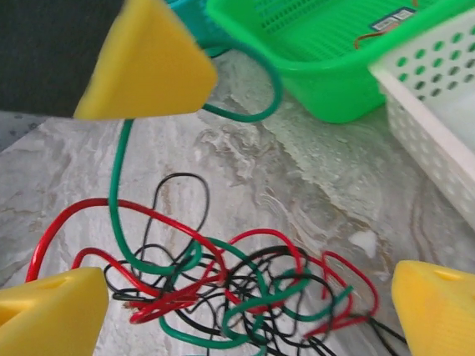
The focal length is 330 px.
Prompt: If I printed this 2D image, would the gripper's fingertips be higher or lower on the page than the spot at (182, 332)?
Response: higher

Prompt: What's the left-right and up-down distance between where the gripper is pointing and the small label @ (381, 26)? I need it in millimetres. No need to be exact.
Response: right: 163, up: 48

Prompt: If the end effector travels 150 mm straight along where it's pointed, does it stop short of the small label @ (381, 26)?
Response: yes

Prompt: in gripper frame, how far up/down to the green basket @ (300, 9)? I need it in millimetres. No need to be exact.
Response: up: 65

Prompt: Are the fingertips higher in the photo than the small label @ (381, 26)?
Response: no

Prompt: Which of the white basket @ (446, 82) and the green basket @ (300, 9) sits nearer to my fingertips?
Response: white basket

